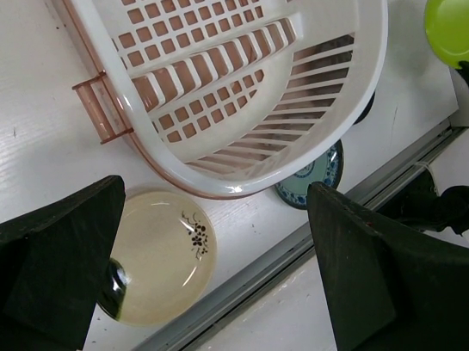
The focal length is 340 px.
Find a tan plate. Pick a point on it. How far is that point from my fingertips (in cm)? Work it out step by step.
Where the fingertips would meet: at (213, 185), depth ≈ 14.9 cm
Tan plate: at (163, 256), depth ≈ 40.1 cm
Forward = object depth - fingertip depth = 40.1 - 14.9 = 25.2 cm
Right of the fingertips ≈ -7.0 cm
Down from the fingertips ≈ 11.3 cm
Total distance = √(forward² + right² + down²) = √(25.2² + (-7.0)² + 11.3²) = 28.5 cm
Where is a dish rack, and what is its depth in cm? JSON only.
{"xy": [231, 52], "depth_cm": 40.6}
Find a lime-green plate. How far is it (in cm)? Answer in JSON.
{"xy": [463, 20], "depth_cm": 53.6}
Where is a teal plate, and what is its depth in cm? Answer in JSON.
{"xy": [325, 170], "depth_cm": 53.7}
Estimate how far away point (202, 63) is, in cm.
38.2
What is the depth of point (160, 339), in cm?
40.3
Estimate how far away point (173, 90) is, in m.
0.363
